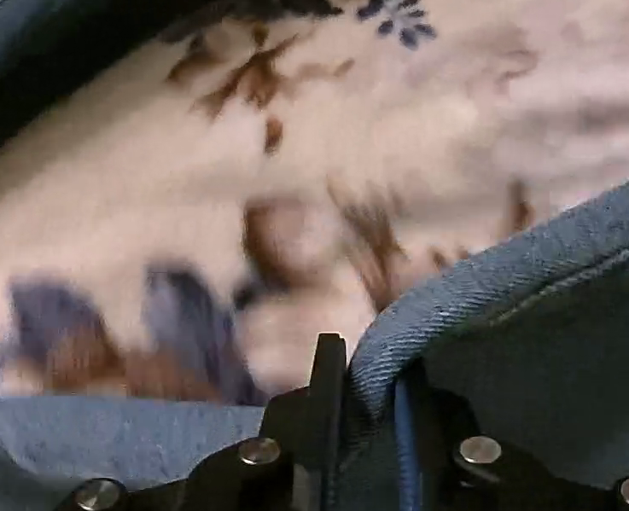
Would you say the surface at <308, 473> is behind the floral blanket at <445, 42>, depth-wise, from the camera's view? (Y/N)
N
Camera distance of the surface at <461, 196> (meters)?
0.208 m
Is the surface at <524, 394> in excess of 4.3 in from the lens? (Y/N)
Y
